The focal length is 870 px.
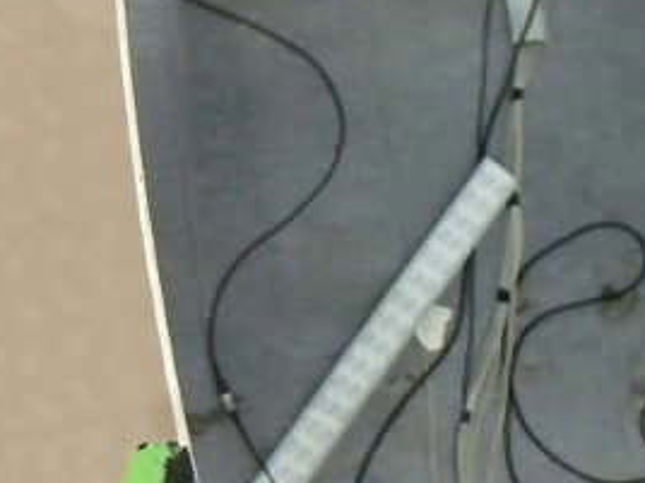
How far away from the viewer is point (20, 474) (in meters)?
0.304

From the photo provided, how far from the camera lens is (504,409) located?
1.224 meters

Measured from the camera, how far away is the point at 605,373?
1.248 m

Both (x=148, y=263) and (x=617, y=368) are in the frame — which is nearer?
(x=148, y=263)

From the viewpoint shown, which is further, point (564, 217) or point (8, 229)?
point (564, 217)

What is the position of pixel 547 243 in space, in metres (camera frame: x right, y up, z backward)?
(0.330, -0.004, -1.262)

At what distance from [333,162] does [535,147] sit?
30.7 cm

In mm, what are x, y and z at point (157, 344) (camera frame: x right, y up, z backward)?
(-61, -37, -316)

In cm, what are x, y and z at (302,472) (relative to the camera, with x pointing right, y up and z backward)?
(-3.4, -31.4, -117.1)

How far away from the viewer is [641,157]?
4.261ft

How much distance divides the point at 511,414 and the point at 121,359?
99.4 centimetres

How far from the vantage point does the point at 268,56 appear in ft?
4.087

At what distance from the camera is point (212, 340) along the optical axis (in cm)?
118.7

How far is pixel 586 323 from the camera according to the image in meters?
1.255

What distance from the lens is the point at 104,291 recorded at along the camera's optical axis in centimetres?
31.5

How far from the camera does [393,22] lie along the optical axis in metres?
1.274

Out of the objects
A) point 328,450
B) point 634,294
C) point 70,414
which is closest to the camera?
point 70,414

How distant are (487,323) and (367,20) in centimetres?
47.9

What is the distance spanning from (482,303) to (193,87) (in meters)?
0.516

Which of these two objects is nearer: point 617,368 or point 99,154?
point 99,154

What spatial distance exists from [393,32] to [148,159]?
40.4cm

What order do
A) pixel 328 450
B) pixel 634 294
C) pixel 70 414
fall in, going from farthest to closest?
pixel 634 294
pixel 328 450
pixel 70 414

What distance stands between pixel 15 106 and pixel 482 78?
3.427 ft
